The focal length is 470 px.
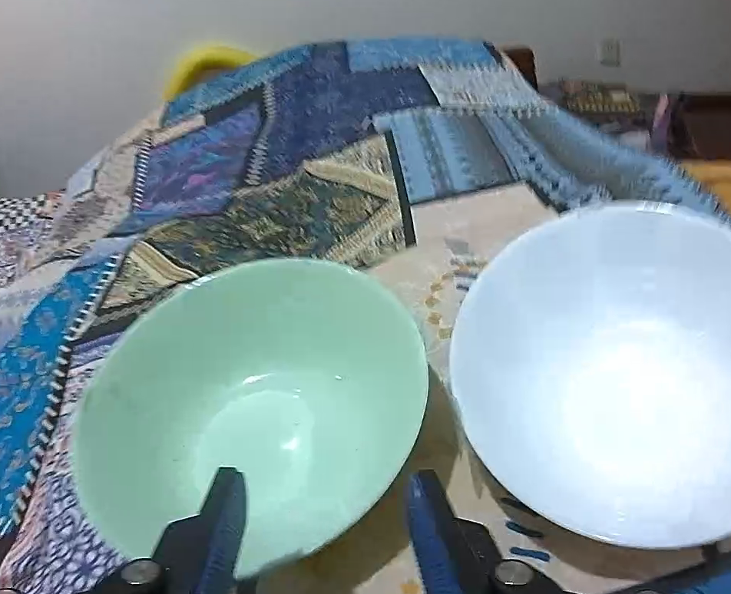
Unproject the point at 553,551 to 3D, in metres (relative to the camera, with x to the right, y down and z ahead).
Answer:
(0.066, 0.083, 0.136)

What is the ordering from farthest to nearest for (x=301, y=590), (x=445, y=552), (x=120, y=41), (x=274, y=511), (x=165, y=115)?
(x=120, y=41)
(x=165, y=115)
(x=274, y=511)
(x=301, y=590)
(x=445, y=552)

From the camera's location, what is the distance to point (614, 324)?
0.189 m

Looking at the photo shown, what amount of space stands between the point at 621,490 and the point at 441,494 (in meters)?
0.090

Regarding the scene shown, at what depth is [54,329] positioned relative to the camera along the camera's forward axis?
335 mm

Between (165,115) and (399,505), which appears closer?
(399,505)

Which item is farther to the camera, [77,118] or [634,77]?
[634,77]

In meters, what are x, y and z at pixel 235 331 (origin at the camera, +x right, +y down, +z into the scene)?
(-0.062, 0.016, 0.221)

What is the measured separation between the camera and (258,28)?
1.194 metres

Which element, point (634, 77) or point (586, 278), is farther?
point (634, 77)

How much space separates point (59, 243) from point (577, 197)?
650mm

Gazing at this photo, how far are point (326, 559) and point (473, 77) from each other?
1.714 ft

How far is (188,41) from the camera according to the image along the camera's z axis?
118.0 cm

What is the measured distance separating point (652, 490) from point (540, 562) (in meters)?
0.051

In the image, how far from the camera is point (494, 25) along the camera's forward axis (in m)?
1.258

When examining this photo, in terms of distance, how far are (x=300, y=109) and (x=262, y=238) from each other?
230 millimetres

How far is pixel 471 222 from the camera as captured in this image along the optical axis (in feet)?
1.056

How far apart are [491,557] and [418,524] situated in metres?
0.026

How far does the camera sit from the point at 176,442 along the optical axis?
202mm

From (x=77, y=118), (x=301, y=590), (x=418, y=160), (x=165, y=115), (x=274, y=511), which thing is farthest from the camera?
(x=77, y=118)

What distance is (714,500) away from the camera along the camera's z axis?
110 millimetres

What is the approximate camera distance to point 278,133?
1.692 ft

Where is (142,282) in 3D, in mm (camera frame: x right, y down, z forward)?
(-171, -15, 339)
